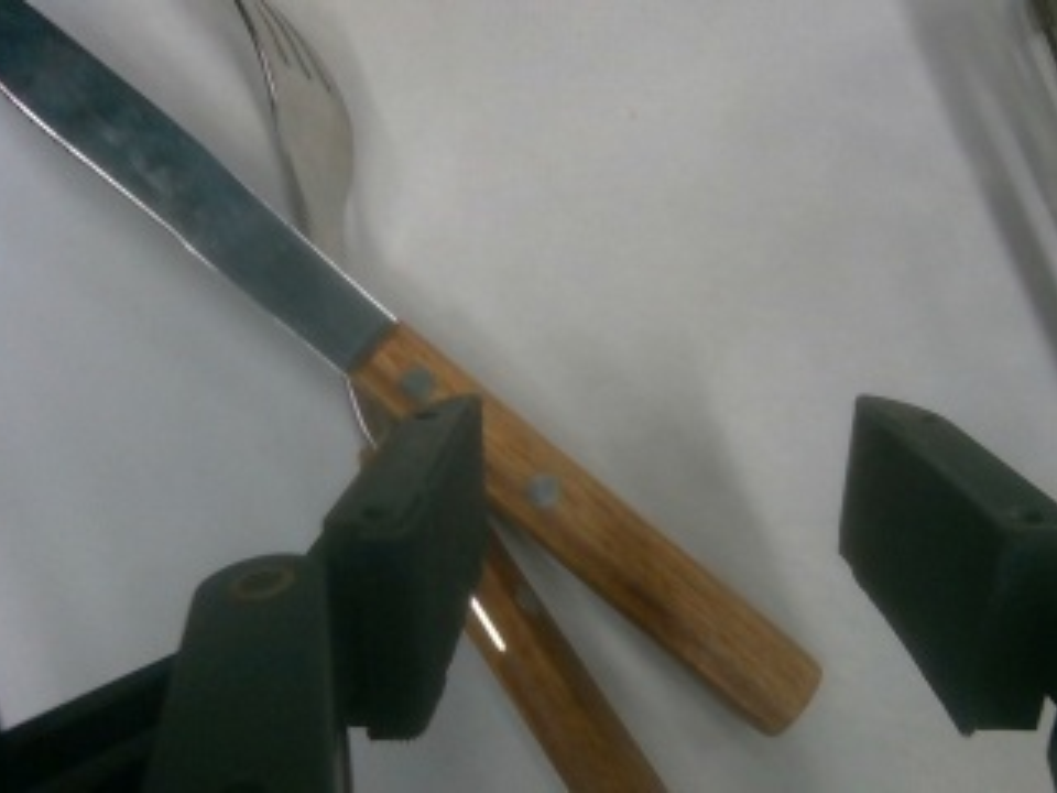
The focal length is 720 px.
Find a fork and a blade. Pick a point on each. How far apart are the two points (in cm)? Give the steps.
Fork: at (516, 636), depth ≈ 12.1 cm
Blade: at (47, 74), depth ≈ 11.8 cm
Difference in the image plane ≈ 12.2 cm
Depth difference = 12.1 − 11.8 = 0.3 cm
Straight-line distance = √(difference in the image plane² + depth difference²) = √(12.2² + 0.3²) = 12.2 cm
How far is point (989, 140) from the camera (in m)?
0.147
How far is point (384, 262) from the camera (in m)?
0.137
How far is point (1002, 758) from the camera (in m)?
0.140
